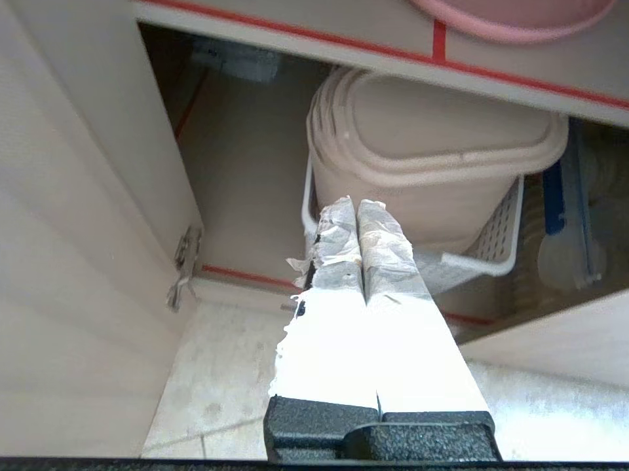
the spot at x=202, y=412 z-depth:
649 mm
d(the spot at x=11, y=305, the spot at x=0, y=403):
68 mm
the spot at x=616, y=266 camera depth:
498 mm
